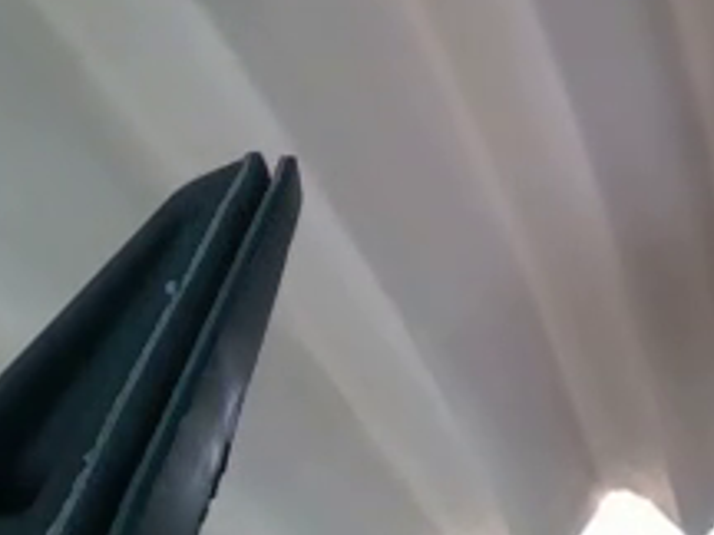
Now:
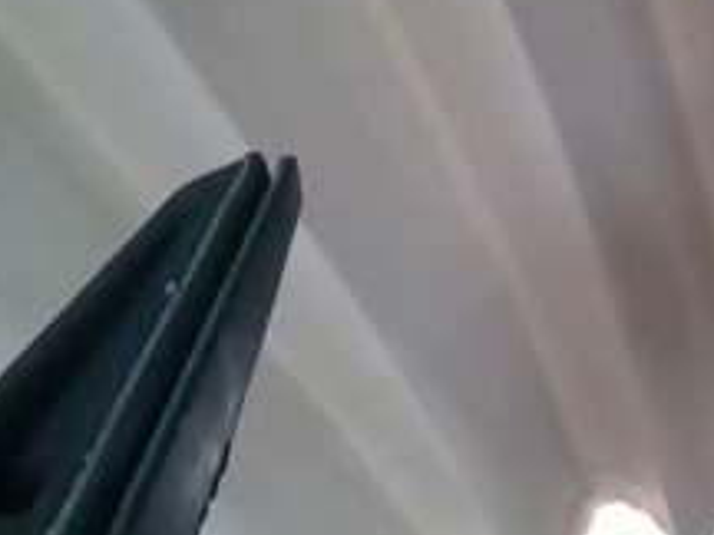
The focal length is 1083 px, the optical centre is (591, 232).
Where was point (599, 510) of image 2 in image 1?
[606, 497]
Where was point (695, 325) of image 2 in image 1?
[704, 315]
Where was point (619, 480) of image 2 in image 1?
[626, 468]
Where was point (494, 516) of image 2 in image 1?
[502, 501]
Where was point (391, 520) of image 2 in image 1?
[401, 501]
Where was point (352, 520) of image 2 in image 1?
[364, 499]
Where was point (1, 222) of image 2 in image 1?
[39, 195]
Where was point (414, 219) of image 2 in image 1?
[434, 202]
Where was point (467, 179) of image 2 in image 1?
[486, 165]
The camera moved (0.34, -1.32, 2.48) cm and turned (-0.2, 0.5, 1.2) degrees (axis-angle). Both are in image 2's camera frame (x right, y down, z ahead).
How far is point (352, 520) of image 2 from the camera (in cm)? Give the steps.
Same point in image 1: (364, 499)
Lens distortion: small
Without the rotation = (364, 499) rotated by (0.2, -0.5, -1.2) degrees = (360, 500)
Parallax in y = 500 − 520 = -20 px
Pixels from centre = 500 − 232 = 268 px
Depth = (focal length × move down − pixels from centre × move ahead) ÷ parallax = (1083 × (-1.32) − 268 × 2.48) ÷ (-20) = (-1429.56 − 664.64) ÷ (-20) = -2094.2 ÷ (-20) = 104.7 cm
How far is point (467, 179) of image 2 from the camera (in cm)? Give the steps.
Same point in image 1: (486, 165)
Lens distortion: small
Without the rotation = (486, 165) rotated by (0.2, -0.5, -1.2) degrees = (475, 163)
Parallax in y = 163 − 179 = -16 px
Pixels from centre = 163 − 232 = -69 px
Depth = (focal length × move down − pixels from centre × move ahead) ÷ parallax = (1083 × (-1.32) − (-69) × 2.48) ÷ (-16) = (-1429.56 − (-171.12)) ÷ (-16) = -1258.44 ÷ (-16) = 78.7 cm
